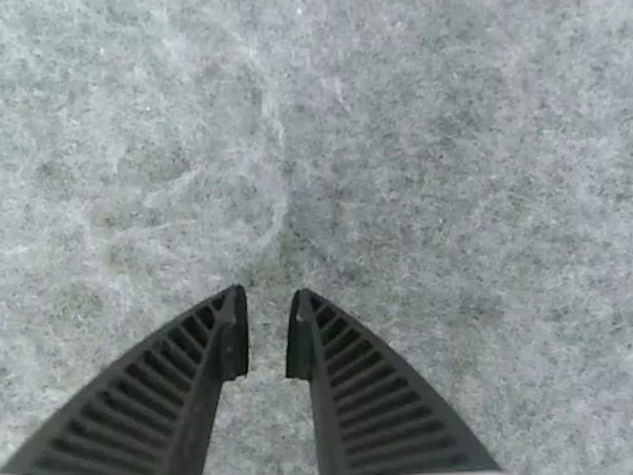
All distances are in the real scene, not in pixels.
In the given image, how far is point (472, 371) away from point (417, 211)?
4.8cm

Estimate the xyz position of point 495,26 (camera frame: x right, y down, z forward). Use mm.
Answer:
(54, -64, 176)

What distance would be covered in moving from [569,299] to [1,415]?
161mm

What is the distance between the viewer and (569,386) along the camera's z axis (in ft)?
0.56

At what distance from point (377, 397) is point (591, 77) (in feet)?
0.43

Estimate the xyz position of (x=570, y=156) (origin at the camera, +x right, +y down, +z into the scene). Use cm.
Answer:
(7.6, -2.4, 17.6)

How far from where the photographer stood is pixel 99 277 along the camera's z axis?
0.16 meters

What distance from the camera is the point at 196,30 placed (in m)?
0.17

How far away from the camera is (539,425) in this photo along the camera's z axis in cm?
16.9

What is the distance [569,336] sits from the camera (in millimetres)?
172

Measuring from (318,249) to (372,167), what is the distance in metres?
0.03

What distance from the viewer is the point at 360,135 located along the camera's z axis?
170 mm

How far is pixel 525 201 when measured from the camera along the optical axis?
17.3cm

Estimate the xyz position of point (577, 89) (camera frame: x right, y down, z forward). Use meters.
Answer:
(0.078, -0.045, 0.177)

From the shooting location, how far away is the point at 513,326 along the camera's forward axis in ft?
0.56

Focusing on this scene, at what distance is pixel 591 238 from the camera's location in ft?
0.57

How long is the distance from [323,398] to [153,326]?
7.5cm
